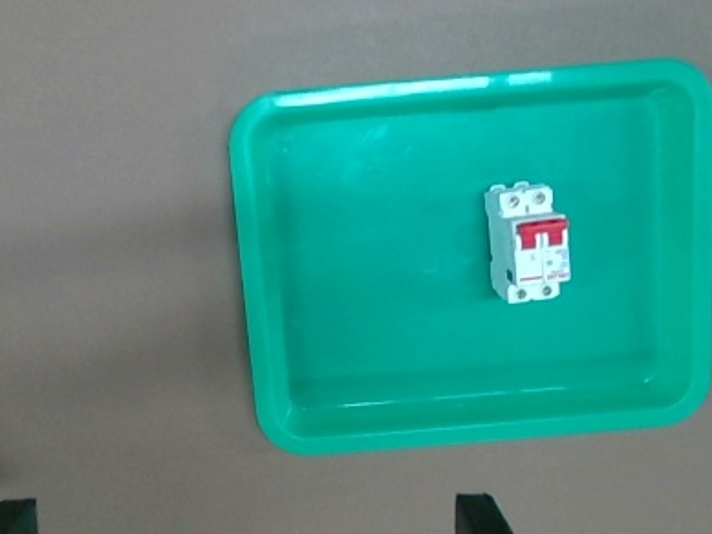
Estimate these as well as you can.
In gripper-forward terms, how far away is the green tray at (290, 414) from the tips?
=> 0.36 m in the pointing direction.
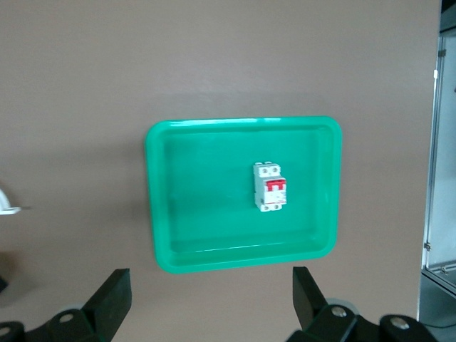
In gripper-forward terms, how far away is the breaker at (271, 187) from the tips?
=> 0.27 m in the pointing direction.
